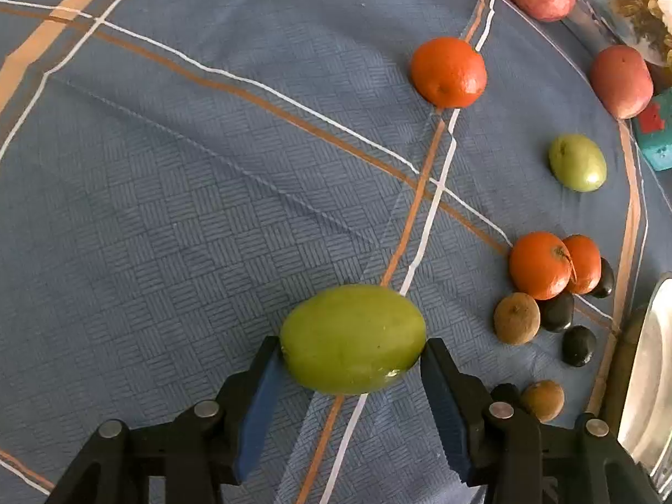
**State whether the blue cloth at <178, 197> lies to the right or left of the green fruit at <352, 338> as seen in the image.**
left

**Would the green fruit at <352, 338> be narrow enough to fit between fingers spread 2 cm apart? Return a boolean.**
false

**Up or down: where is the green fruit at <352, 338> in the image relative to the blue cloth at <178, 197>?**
down

